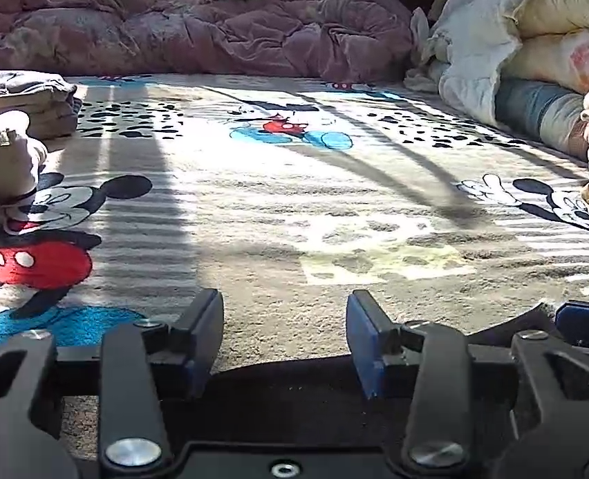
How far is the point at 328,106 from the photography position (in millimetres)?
999

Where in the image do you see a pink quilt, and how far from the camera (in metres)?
[181, 28], 1.333 metres

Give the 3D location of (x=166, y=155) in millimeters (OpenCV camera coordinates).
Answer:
(-156, -101, 606)

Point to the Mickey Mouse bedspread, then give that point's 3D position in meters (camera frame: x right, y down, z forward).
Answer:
(257,208), at (-0.034, -0.029, 0.479)

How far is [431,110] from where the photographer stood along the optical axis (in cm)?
106.6

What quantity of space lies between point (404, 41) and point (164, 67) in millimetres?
686

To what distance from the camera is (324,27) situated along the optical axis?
1.393 meters

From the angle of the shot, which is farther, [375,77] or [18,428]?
[375,77]

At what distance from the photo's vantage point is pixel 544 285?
15.07 inches

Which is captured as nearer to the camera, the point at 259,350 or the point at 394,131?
the point at 259,350

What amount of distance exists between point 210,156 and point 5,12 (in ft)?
3.785

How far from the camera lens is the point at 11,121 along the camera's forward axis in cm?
44.3

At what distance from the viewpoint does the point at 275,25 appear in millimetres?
1460

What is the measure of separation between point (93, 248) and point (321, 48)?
1.173 metres

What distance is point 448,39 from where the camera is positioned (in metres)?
1.201

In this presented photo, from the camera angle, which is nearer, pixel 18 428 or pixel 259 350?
pixel 18 428

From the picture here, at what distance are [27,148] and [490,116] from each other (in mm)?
822

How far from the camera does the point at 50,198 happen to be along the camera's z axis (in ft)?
1.498

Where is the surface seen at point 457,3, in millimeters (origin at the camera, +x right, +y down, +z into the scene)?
(453, -635, 1250)
